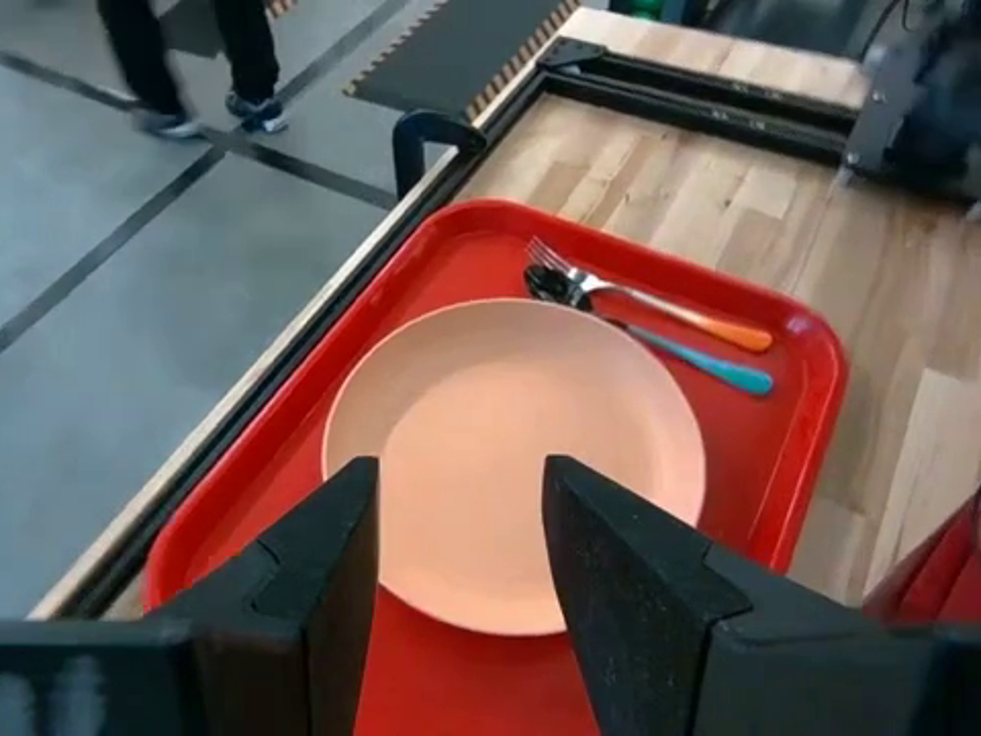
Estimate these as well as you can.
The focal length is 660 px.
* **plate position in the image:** 511,461
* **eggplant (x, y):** Not in this picture
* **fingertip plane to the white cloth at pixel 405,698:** Not in the image
